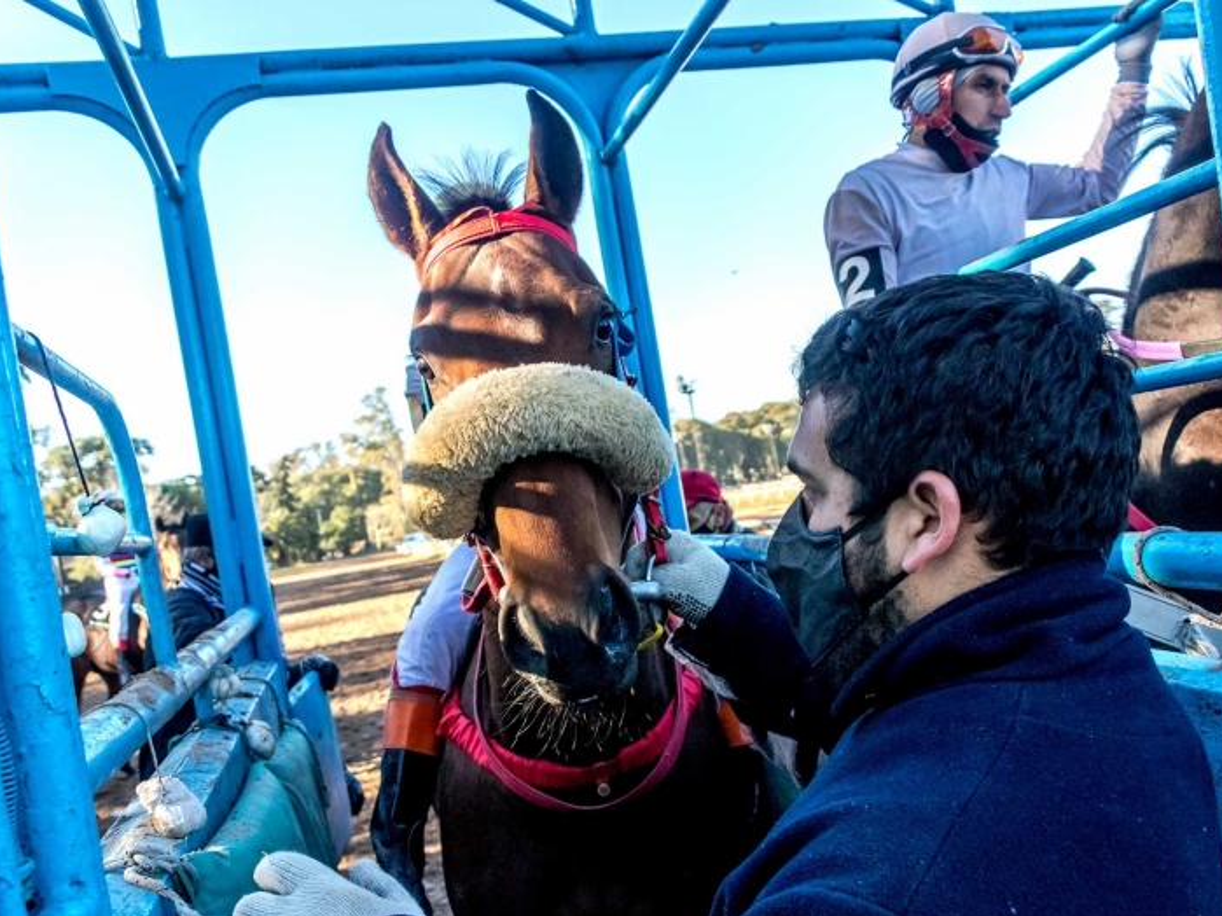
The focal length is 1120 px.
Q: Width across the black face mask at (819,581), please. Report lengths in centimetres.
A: 15 cm, roughly.
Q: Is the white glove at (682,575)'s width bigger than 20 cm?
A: nope
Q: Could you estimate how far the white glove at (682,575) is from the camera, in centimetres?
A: 143 cm or so.
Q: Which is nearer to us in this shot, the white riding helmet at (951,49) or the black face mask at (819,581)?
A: That's the black face mask.
